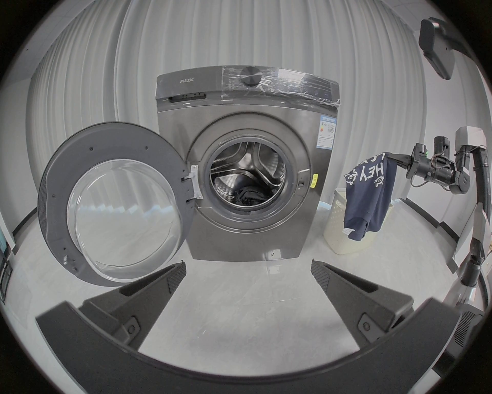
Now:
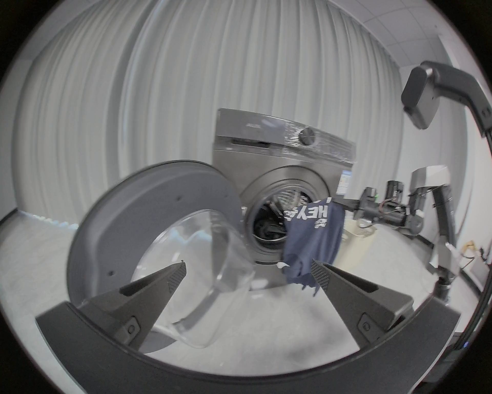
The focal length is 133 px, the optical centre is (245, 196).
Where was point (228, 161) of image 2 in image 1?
[170, 120]
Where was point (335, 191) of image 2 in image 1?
[316, 143]
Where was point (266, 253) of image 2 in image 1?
[233, 219]
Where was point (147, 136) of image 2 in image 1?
[138, 118]
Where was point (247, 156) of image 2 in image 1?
[186, 111]
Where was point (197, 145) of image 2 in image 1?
hidden
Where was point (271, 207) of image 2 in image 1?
[258, 173]
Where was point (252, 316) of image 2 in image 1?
[224, 287]
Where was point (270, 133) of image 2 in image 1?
[205, 82]
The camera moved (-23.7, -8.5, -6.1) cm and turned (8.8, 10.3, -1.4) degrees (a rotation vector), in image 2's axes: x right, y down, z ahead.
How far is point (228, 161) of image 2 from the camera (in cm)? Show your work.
In image 1: (170, 120)
Lens distortion: too large to triangulate
Depth by eye ≈ 38.9 cm
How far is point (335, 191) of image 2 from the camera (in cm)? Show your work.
In image 1: (316, 143)
Lens distortion: too large to triangulate
Depth by eye ≈ 51.5 cm
